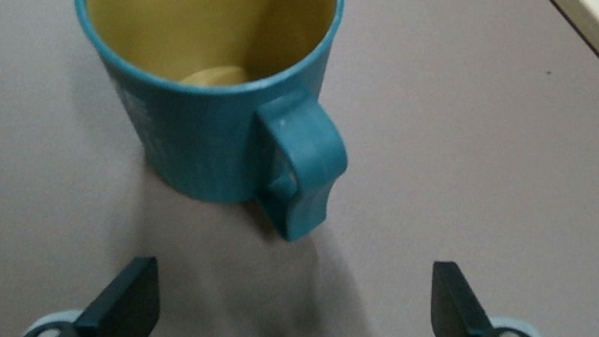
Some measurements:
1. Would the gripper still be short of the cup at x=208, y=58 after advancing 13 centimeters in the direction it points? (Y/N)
N.
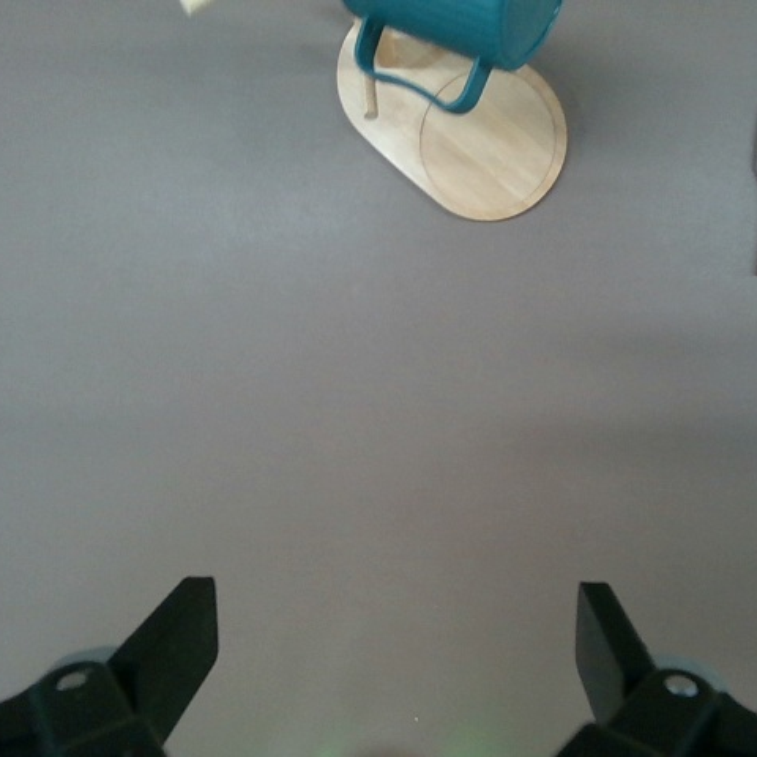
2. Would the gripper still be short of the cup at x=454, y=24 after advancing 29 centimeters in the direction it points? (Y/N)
N.
